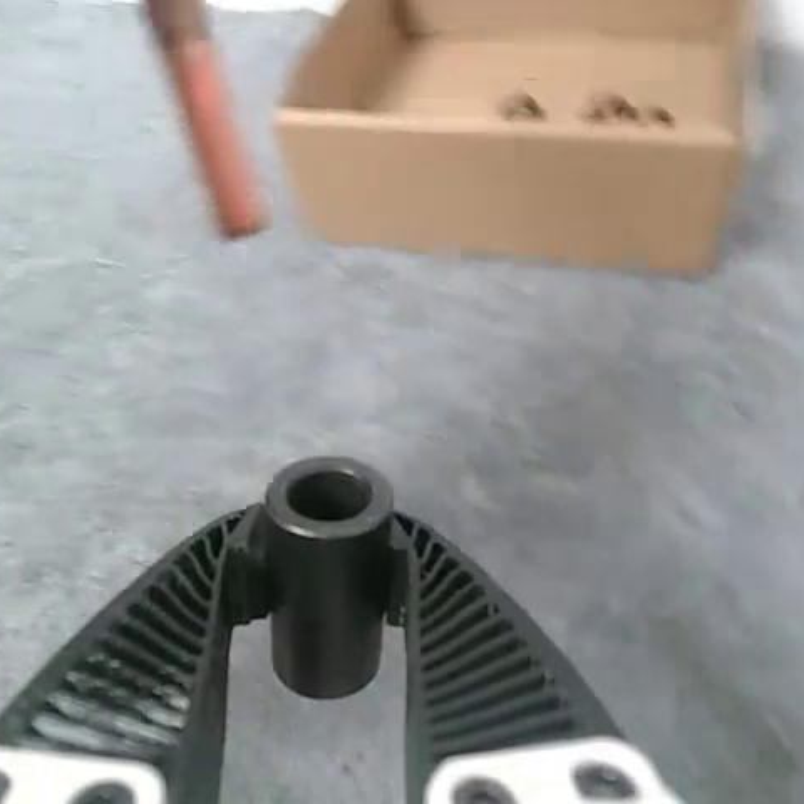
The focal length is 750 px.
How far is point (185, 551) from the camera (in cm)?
11.4
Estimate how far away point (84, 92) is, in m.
0.500
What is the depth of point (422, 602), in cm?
10.9
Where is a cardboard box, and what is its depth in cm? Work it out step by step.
Position in the image: (404, 158)
Edges: (278, 136), (742, 136)
Size in the image = 742 − 278 = 464 px
Physical size ≈ 18.2 cm
Distance from the camera = focal length × physical size / size in the image = 750 × 18.2 / 464 = 29.4 cm
